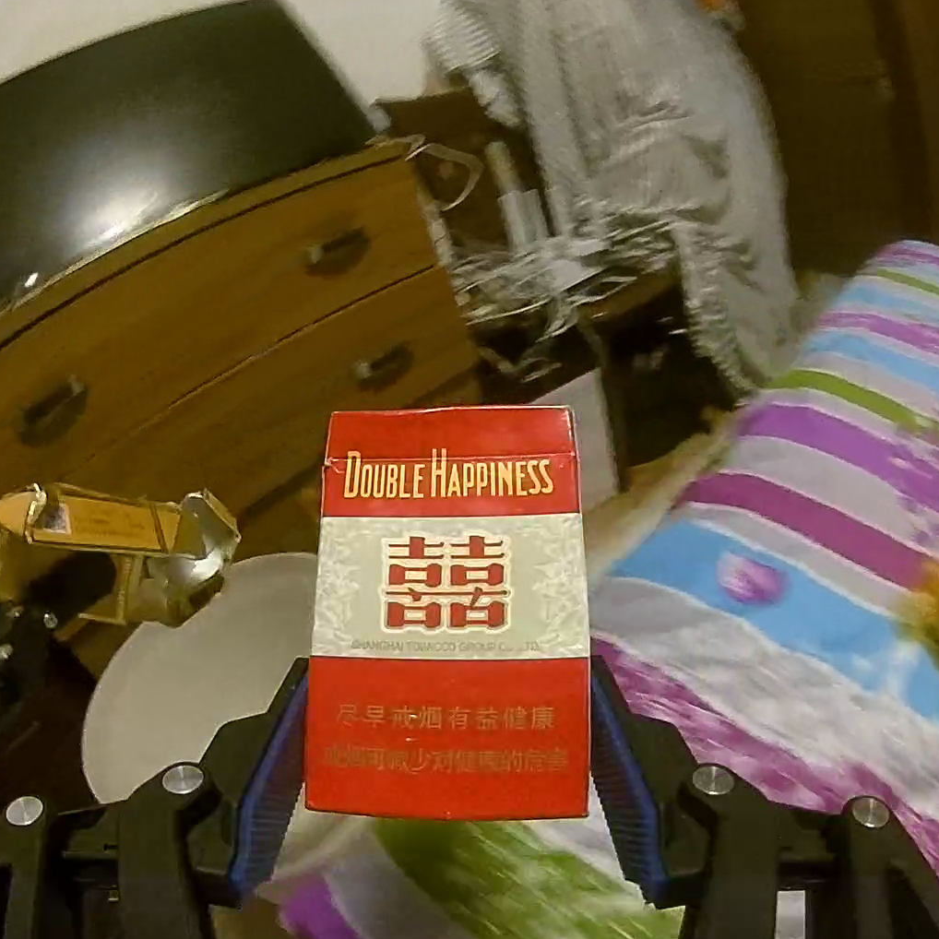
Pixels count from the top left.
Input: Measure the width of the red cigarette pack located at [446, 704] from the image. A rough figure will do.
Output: 2 inches
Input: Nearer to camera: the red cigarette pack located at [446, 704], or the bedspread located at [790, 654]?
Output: the red cigarette pack
